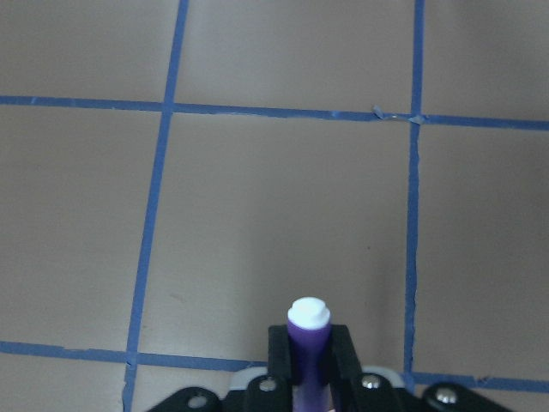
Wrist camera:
The image puts the spot at pixel x=136, y=107 at a depth of 40 centimeters.
Between the spot at pixel x=474, y=318 and the spot at pixel x=104, y=102, the more distant from the lens is the spot at pixel x=104, y=102.
Judging by eye, the spot at pixel x=478, y=75 is 39 centimeters from the camera.
